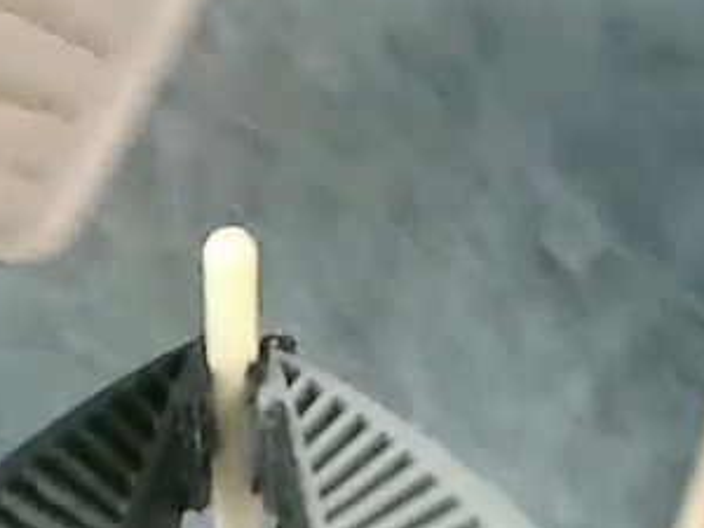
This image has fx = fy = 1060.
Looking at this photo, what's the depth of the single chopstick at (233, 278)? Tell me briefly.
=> Around 12.1cm.
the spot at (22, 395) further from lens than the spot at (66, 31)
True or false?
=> True
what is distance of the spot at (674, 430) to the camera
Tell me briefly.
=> Depth: 23.4cm.
